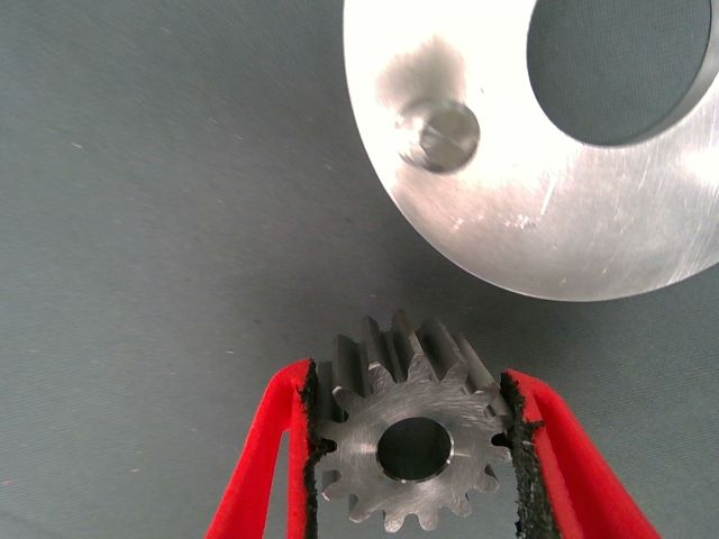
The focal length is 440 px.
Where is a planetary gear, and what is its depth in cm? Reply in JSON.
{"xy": [413, 449], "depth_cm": 9.1}
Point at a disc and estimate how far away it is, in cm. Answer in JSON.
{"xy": [528, 190], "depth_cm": 11.6}
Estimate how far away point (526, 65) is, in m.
0.109
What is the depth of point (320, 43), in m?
0.106
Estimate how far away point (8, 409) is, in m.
0.135
